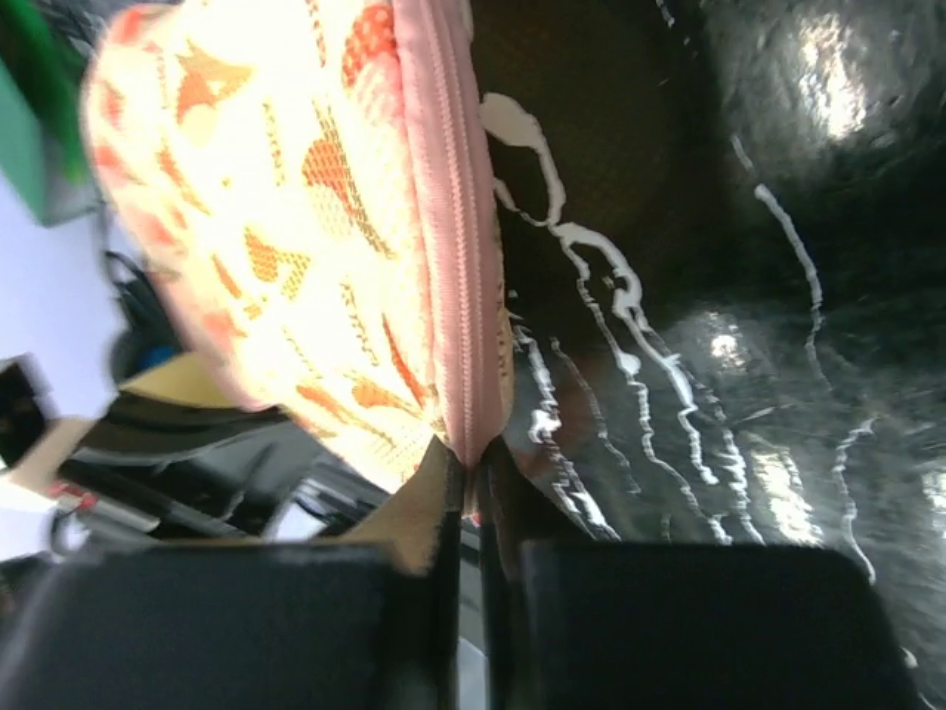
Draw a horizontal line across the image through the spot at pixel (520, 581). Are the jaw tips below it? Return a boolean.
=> False.
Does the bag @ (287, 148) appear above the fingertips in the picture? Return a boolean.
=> True.
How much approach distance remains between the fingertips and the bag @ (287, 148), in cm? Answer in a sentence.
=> Along where the gripper points, the separation between its tips and the bag @ (287, 148) is 5.6 cm.
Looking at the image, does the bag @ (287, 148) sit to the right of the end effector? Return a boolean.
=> false
